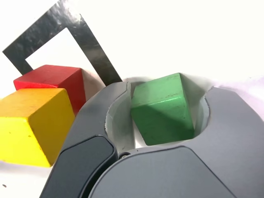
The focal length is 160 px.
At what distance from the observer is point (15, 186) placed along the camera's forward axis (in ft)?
1.018

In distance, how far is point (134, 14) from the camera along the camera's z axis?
121mm

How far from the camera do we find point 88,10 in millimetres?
126

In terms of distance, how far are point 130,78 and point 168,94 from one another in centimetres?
4.7

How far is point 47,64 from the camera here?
158 mm

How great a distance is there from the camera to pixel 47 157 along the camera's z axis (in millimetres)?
101

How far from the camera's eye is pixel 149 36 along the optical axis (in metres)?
0.127

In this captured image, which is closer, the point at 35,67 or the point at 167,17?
the point at 167,17

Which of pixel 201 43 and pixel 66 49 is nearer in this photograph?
pixel 201 43

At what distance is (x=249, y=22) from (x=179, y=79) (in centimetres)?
5.9

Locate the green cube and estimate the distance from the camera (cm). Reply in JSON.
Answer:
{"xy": [162, 109], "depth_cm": 10.9}

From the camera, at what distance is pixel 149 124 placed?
117 millimetres

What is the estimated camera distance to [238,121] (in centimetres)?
7.1

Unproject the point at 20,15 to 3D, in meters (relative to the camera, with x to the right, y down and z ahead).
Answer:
(-0.096, -0.073, 0.139)

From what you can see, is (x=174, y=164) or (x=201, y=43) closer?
(x=174, y=164)

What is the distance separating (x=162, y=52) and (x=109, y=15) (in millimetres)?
51

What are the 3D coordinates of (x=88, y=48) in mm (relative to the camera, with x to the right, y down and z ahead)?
(-37, -45, 141)

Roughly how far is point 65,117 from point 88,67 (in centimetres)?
5.5
